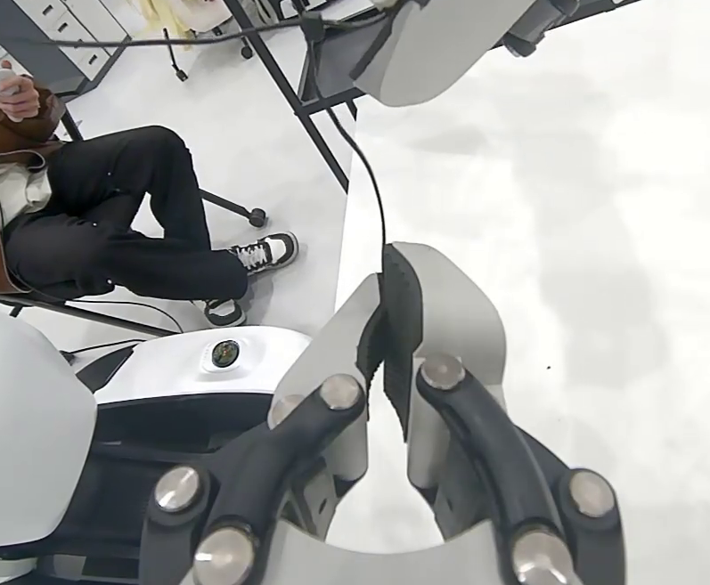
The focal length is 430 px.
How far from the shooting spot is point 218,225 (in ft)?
4.239

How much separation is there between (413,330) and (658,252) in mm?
251

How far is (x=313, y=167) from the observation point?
126.8 cm

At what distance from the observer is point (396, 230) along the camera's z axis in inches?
14.54

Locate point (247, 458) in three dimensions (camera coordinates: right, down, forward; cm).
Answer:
(-1.8, 2.7, 7.8)

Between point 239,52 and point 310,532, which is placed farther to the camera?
point 239,52

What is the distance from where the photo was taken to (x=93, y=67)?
2.258 meters

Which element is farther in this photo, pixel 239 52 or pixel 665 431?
pixel 239 52

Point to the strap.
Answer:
(373, 181)

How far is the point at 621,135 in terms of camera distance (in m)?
0.312

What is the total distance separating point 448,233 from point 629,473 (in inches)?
7.93

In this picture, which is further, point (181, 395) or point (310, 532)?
point (181, 395)

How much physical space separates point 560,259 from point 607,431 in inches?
4.55

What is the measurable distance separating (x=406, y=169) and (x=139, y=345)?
1.854 ft

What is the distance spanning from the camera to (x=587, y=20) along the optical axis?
381mm

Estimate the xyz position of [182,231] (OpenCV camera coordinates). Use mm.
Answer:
(-375, -133, 958)

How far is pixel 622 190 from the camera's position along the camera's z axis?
0.959 feet

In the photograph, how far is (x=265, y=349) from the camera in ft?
2.177
